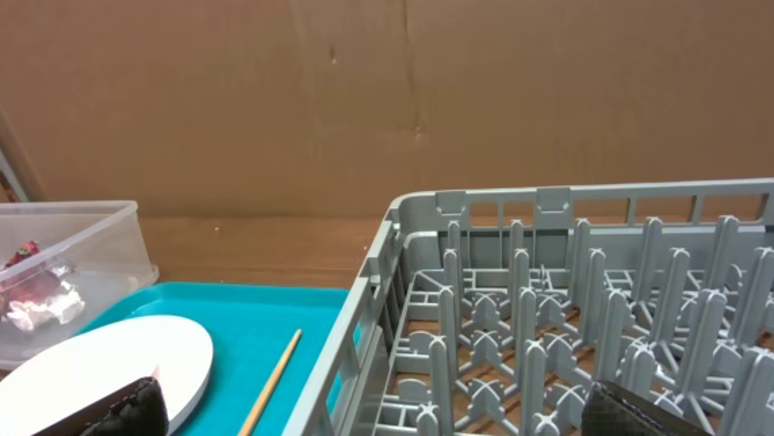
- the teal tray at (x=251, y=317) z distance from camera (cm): 45.1
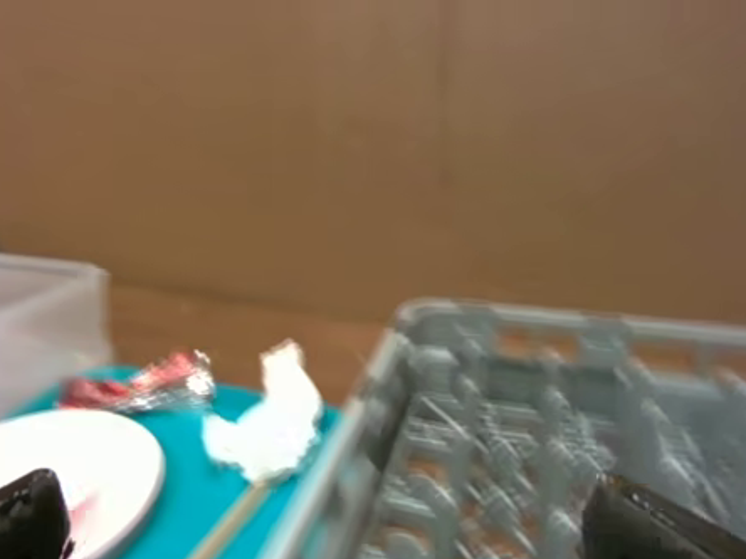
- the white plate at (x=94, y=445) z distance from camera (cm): 42.2
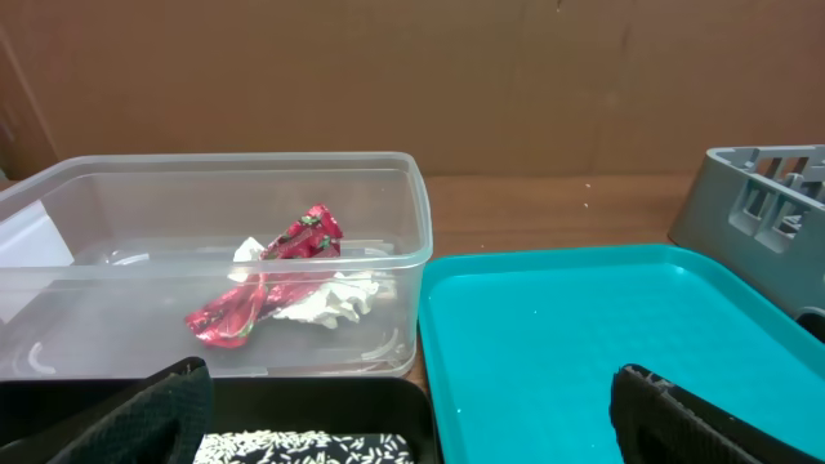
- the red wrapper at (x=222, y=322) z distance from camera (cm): 27.0
